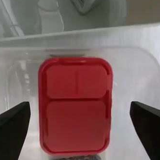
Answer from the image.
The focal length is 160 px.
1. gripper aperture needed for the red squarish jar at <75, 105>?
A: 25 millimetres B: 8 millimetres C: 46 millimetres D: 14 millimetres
C
